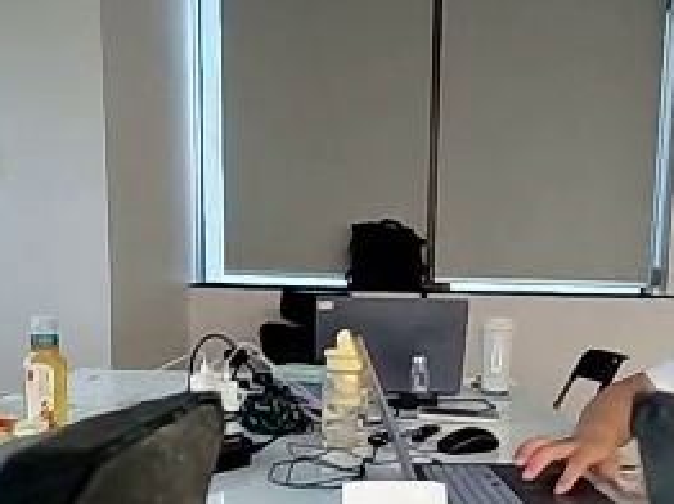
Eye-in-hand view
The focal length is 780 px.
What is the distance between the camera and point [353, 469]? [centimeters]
Point [353, 469] sits about 103.7 centimeters away.
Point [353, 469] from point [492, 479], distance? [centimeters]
Roughly 19.2 centimeters in a straight line.
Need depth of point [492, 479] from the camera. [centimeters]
Its depth is about 96.6 centimeters.
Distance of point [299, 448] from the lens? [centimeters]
The camera is 115.8 centimeters from point [299, 448].
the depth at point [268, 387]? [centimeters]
Its depth is about 135.1 centimeters.
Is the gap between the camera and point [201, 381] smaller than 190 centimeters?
Yep
